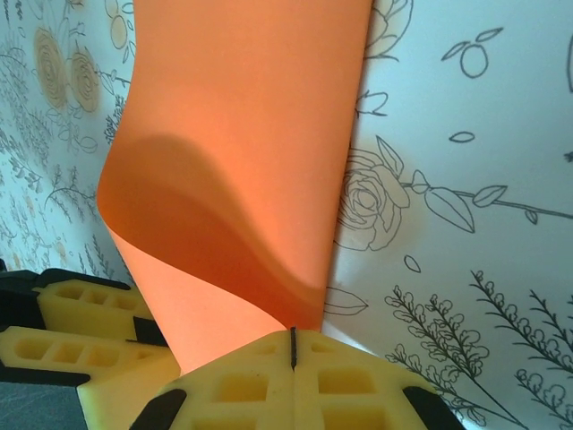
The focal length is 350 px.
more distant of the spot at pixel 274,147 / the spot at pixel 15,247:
spot at pixel 15,247
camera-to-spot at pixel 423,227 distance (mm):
77
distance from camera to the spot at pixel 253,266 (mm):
101
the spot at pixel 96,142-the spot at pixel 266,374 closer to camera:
spot at pixel 266,374
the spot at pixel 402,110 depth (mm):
73
